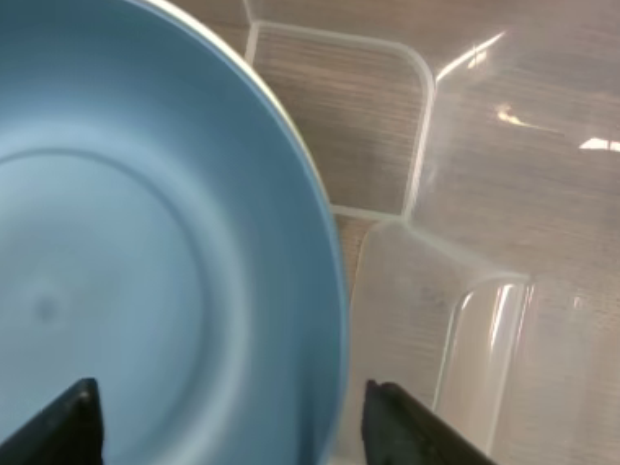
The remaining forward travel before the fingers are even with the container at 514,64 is 0.15 m.
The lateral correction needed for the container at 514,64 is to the right.
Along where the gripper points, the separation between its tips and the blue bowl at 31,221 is 0.11 m.
